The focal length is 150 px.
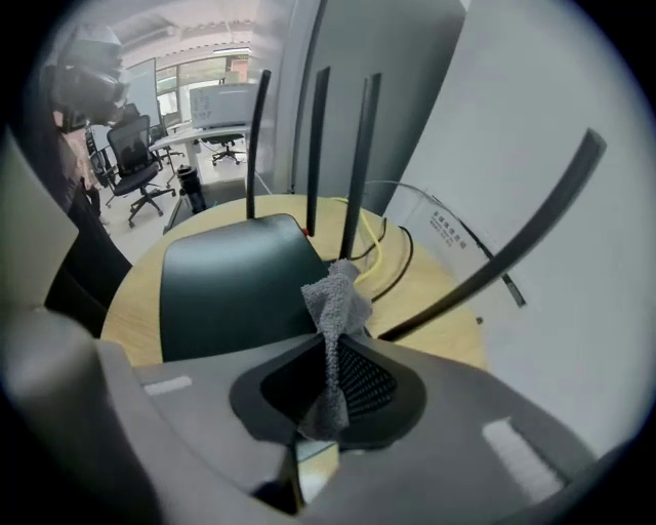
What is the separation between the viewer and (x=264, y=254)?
16.4 cm

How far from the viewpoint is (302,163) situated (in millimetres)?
352

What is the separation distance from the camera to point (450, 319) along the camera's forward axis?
205 mm

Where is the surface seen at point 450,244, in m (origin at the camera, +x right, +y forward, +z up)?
(0.251, 0.273, 0.029)

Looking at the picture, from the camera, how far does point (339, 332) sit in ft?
0.342

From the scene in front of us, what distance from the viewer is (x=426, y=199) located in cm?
31.8

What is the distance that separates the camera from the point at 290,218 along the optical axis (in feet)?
0.682

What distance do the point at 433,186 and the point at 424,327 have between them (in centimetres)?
30.2

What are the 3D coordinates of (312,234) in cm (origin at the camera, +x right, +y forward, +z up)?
(-2.5, 21.7, 3.5)

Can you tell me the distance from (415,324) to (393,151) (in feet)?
1.905

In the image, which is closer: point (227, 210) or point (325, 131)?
point (227, 210)

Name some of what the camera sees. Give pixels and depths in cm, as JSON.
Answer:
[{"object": "grey cloth", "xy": [336, 303], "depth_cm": 11.1}, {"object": "upright antennas", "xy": [317, 143], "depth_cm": 14.2}]

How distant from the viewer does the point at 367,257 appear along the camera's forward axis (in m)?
0.251

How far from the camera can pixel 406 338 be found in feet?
0.581

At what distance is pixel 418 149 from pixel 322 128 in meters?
0.312

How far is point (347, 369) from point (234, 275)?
13.3cm

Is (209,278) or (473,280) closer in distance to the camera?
(473,280)

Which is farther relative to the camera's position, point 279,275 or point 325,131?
point 325,131
